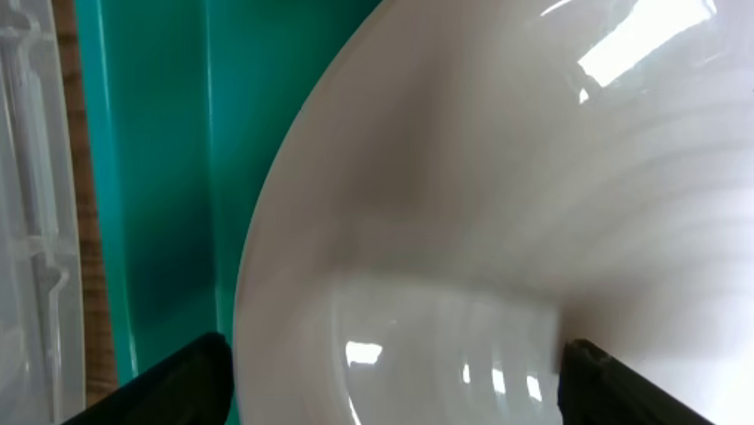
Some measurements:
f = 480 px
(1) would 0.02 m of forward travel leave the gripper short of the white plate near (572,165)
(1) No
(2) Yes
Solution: (1)
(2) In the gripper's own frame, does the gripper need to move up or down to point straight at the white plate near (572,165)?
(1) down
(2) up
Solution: (2)
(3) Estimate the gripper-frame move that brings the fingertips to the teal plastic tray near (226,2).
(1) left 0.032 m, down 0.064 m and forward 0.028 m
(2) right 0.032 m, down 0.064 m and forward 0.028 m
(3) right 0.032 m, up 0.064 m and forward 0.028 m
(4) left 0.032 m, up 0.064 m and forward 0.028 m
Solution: (4)
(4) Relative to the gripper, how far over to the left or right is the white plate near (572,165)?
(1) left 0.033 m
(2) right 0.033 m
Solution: (2)
